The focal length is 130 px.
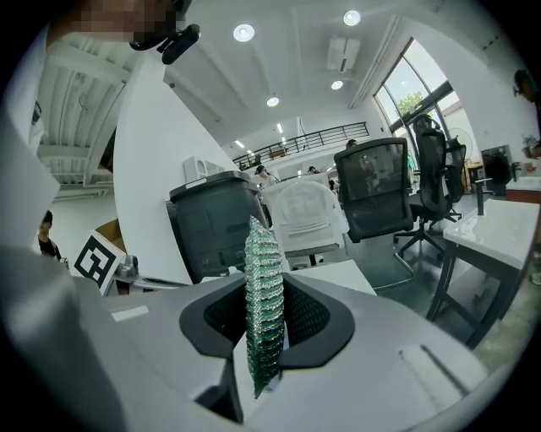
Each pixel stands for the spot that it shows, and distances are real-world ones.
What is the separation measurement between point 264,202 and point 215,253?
0.463 meters

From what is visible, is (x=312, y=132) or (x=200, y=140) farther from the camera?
(x=312, y=132)

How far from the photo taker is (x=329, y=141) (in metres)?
5.148

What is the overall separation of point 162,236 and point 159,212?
0.140 metres

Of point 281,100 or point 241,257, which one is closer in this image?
point 241,257

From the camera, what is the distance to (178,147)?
1810 millimetres

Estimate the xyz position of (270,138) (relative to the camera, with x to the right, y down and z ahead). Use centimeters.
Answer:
(-4.4, -355.5, 574.3)

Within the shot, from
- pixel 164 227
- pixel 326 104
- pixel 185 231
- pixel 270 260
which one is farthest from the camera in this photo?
pixel 326 104

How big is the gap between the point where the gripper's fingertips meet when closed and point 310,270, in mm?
411

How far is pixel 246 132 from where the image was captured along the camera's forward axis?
5.468 m

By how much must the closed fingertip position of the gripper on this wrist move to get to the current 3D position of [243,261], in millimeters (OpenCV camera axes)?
(-160, 244, 592)

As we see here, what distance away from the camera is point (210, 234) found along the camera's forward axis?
686mm

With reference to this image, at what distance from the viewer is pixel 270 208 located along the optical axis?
0.885m

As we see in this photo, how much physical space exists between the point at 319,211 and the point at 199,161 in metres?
2.164

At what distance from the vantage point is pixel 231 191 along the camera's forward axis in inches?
27.39

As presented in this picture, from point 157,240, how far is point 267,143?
643.6 centimetres

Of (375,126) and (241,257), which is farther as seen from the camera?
(375,126)

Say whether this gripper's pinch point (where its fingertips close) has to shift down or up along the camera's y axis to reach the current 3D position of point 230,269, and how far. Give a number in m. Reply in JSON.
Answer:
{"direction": "down", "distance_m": 0.167}

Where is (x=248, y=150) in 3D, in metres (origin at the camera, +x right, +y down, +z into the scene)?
(-1.220, -3.119, 6.120)

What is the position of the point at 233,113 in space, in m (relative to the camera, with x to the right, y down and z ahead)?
(-1.675, -4.305, 4.662)

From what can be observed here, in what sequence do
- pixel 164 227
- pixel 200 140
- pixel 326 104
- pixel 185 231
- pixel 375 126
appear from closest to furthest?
pixel 164 227
pixel 185 231
pixel 200 140
pixel 375 126
pixel 326 104

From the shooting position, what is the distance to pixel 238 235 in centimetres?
70.0

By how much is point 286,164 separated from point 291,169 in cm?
30.4

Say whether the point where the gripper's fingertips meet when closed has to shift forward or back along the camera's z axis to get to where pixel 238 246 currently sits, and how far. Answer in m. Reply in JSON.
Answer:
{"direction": "forward", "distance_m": 0.593}

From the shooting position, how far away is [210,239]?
687mm

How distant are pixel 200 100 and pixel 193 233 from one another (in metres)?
5.745

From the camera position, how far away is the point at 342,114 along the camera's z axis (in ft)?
15.372
